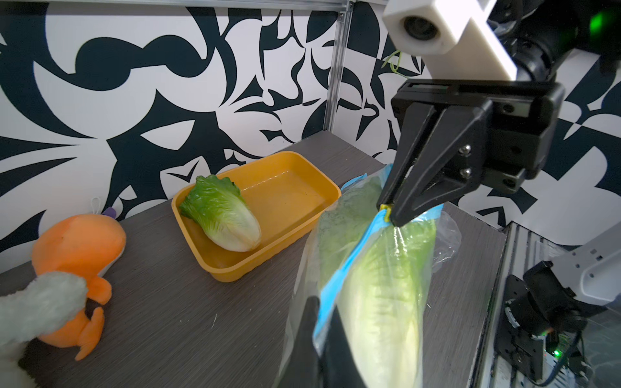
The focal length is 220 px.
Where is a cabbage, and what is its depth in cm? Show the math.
Location: (214, 205)
Edges: (194, 186), (259, 242)
Size in the image = sqrt((259 - 194)^2 + (242 - 186)^2) = 86 px
Actual size ≈ 17.0 cm
Distance = focal length * actual size / size in the image = 220 * 17.0 / 86 = 43.5 cm
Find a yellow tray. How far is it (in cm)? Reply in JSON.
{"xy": [288, 191], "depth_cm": 62.2}
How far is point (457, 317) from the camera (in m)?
0.44
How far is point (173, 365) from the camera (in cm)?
33.5
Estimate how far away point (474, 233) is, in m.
0.61
